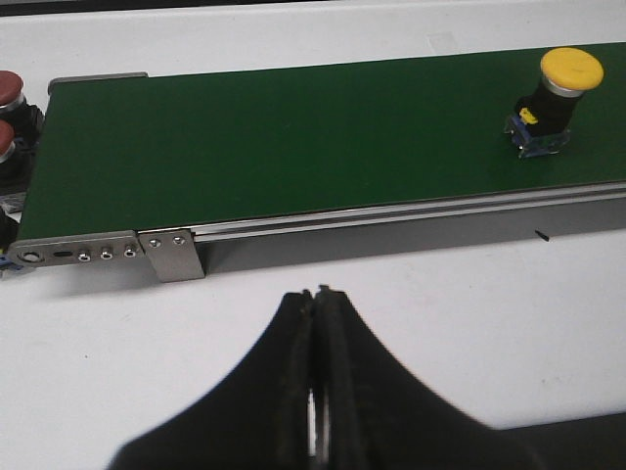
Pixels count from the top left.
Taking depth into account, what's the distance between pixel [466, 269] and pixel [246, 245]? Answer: 18 cm
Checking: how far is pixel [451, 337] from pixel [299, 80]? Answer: 23 cm
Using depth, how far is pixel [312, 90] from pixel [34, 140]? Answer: 24 cm
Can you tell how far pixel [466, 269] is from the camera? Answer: 38 cm
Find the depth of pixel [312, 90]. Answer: 39 cm
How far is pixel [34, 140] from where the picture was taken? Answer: 41 cm
